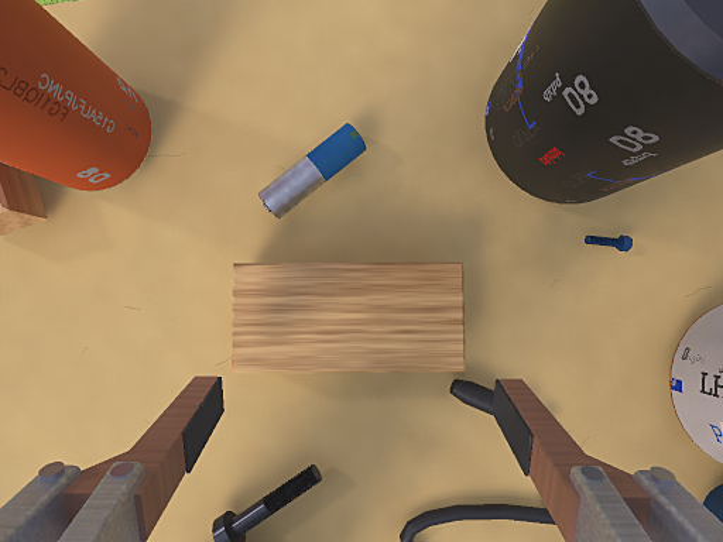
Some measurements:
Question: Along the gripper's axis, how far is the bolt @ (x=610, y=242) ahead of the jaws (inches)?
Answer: 2.4 inches.

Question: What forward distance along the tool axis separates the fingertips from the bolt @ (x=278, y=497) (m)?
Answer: 0.024 metres.

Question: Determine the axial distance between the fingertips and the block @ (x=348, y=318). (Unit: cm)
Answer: 3.1 centimetres.

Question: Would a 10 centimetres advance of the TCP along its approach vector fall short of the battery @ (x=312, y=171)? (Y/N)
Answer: N.

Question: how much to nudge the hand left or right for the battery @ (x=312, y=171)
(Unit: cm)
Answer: Left by 2.0 centimetres.

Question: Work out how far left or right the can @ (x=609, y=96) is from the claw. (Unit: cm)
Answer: Right by 6.6 centimetres.

